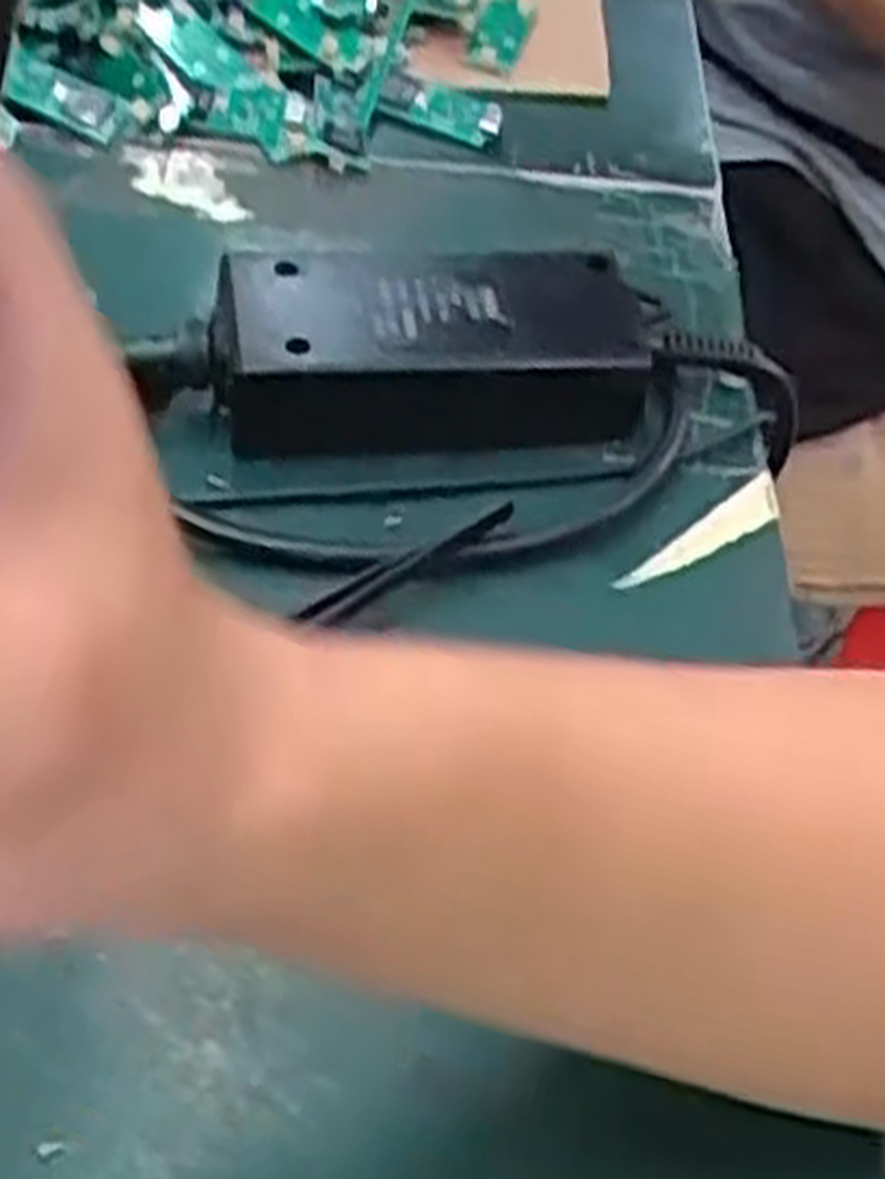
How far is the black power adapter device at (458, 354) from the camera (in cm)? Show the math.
Endpoints: (211, 354), (650, 349)
Actual span ≈ 12.3 cm
Span in pixels = √((650 - 211)² + (354 - 349)²) = 439 px
Focal length ≈ 1570 px
Depth = focal length · actual span / span in pixels = 1570 · 12.3 / 439 = 44.0 cm
